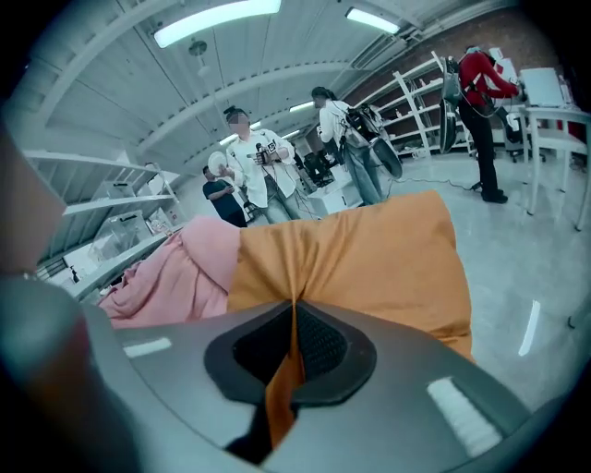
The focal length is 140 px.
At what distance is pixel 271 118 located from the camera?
3.661 m

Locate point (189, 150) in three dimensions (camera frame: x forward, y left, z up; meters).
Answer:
(2.903, 2.884, 2.224)

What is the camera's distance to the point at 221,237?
14.59 inches

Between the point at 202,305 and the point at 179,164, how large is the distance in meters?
4.854

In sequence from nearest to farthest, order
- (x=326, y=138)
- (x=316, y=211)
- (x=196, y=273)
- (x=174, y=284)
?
(x=174, y=284), (x=196, y=273), (x=326, y=138), (x=316, y=211)

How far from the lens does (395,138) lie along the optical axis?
8.839ft

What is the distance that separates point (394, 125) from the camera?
2582mm

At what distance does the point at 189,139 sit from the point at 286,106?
2.968 m

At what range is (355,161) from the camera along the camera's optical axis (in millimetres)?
1264

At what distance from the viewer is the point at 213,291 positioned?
13.50 inches

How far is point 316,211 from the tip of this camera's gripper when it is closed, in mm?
1881

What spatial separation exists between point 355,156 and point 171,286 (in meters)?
1.608

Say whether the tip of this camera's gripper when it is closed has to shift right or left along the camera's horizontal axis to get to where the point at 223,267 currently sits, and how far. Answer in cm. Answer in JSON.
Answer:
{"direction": "left", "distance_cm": 18.9}

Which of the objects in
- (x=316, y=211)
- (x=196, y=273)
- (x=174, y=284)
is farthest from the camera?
(x=316, y=211)

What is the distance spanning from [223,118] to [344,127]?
2.834m

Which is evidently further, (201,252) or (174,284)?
(201,252)

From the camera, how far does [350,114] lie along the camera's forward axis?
1.025m

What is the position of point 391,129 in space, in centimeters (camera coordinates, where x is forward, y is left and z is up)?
(272.9, -246.7, 267.2)

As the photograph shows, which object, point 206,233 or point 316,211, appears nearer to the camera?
point 206,233

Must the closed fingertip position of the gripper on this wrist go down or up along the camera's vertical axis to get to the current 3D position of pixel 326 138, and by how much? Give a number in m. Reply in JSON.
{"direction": "up", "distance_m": 1.049}

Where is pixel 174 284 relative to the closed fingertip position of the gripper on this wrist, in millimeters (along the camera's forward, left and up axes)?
(184, 317, -86)

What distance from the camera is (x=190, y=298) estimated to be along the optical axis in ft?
0.968

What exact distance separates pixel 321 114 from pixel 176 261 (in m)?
1.631

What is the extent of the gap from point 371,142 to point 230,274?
153.4 cm

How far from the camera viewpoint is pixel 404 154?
2.748 m

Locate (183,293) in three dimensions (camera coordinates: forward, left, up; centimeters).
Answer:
(29.1, 29.8, -16.1)

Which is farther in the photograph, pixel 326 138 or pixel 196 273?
pixel 326 138
